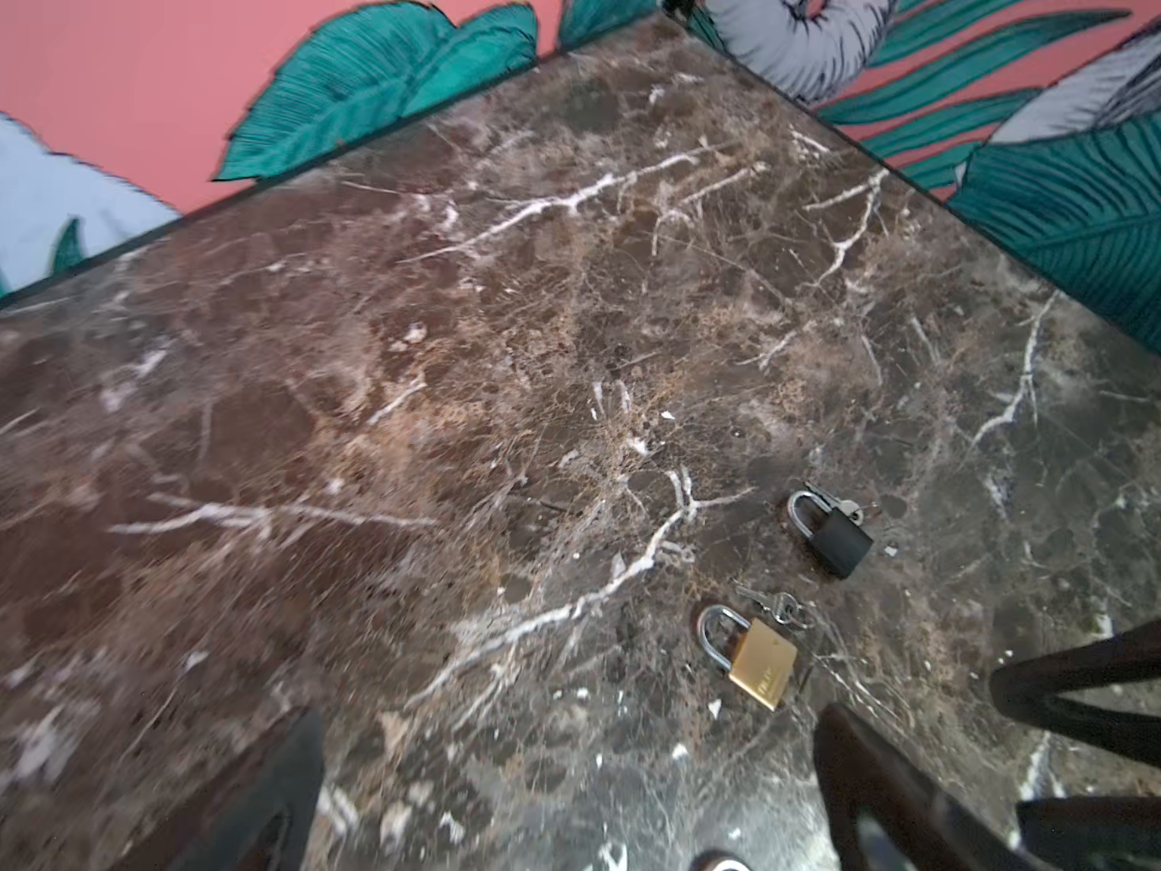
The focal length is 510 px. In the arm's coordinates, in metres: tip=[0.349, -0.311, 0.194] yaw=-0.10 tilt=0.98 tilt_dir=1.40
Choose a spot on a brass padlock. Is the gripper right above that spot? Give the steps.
Brass padlock: pixel (761, 659)
Going straight down, the gripper lands at: (516, 744)
Gap right in the picture ≈ 0.128 m
Gap up in the picture ≈ 0.035 m
Picture right, in the arm's axes = (cos(yaw), sin(yaw)) = (cos(-0.10), sin(-0.10)) = (0.995, -0.100)
Picture up, in the arm's axes = (-sin(yaw), cos(yaw)) = (0.100, 0.995)
Move = gap right × picture right + gap up × picture up = 0.128 × (0.995, -0.100) + 0.035 × (0.100, 0.995) = (0.131, 0.022) m
Target = tip + move = (0.349, -0.311) + (0.131, 0.022) = (0.480, -0.289) m
Distance to move = √(0.131² + 0.022²) = 0.133 m
Lined up (within 0.02 m)? 0.133 ≥ 0.02, so no
